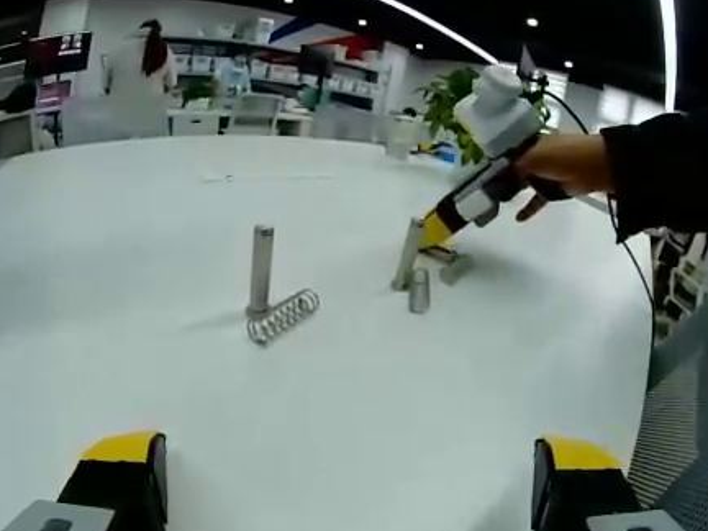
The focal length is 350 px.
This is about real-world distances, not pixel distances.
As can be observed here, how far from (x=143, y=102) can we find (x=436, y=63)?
667.8 centimetres

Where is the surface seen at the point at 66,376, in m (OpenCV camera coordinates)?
(-0.149, 0.055, 0.126)

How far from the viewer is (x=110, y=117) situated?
3.135 ft

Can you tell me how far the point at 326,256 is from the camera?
0.312 metres

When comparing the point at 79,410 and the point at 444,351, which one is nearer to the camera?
the point at 79,410

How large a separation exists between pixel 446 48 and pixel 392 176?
6.796 meters

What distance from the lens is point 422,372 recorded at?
0.190 meters

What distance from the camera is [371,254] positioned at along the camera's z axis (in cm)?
33.4

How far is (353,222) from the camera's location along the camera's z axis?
1.351 feet

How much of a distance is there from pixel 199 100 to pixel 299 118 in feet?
3.512

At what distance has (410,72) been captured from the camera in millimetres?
6544

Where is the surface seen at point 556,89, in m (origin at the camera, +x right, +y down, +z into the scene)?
(3.490, -3.114, 4.713)

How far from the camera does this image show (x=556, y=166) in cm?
26.8

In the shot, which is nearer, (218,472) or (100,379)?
(218,472)

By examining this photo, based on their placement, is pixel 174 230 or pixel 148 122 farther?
pixel 148 122

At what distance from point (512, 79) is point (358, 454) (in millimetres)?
309

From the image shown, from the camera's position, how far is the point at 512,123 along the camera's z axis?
266 millimetres

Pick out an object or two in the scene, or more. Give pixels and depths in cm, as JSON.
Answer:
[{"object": "green potted plant", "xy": [440, 95], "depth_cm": 82.9}]
